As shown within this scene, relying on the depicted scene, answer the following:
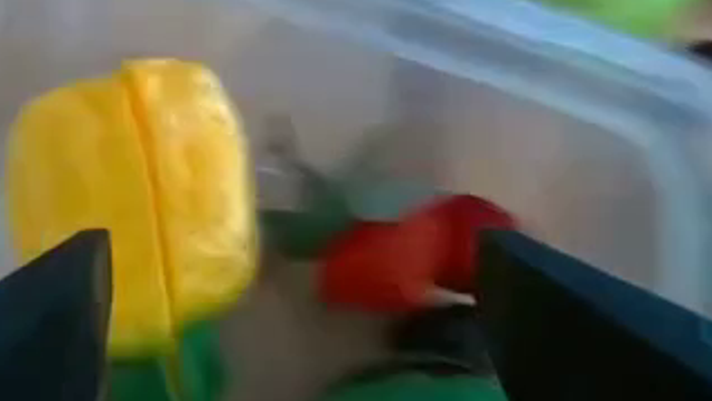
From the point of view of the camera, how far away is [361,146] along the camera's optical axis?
0.627ft

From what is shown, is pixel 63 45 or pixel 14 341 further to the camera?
pixel 63 45

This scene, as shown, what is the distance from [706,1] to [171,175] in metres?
0.187

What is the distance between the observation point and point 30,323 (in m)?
0.072

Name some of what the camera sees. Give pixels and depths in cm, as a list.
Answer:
- yellow toy fruit (137, 198): 12.8 cm

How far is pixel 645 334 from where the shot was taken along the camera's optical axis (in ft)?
0.254

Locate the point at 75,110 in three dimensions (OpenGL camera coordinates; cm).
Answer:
(-5.2, 1.6, -12.8)

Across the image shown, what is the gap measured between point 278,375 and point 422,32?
0.321ft

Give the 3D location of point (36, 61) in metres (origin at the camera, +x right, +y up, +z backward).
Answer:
(-0.076, 0.033, -0.162)

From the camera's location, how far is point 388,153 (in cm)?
19.4

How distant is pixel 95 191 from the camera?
0.415 ft

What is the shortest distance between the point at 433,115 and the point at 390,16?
2.9 cm

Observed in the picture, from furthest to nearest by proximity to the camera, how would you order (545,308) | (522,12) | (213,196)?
(522,12)
(213,196)
(545,308)

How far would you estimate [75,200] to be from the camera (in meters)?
0.127

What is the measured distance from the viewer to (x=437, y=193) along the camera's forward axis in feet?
0.645

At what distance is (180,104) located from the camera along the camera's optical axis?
0.132 m

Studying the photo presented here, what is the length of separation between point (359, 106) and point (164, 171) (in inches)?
2.94

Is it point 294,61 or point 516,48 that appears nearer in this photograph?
point 294,61
